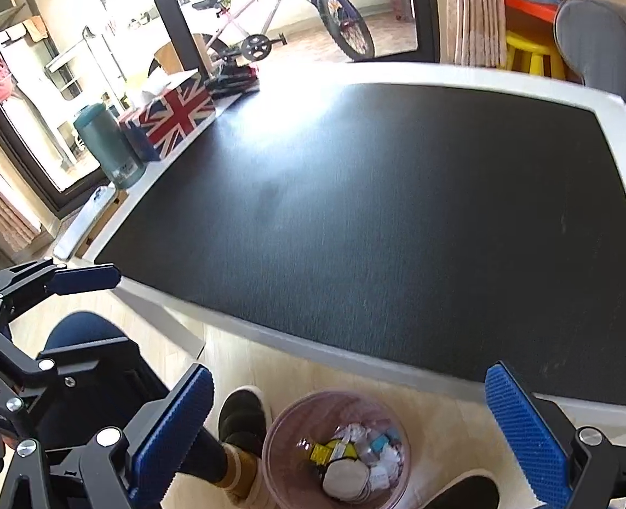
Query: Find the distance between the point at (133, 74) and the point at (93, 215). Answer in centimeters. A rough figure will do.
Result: 292 centimeters
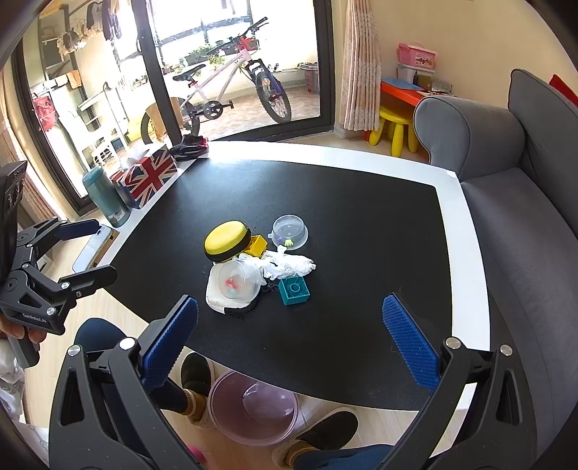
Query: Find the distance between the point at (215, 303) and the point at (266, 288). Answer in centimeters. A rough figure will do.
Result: 7 centimeters
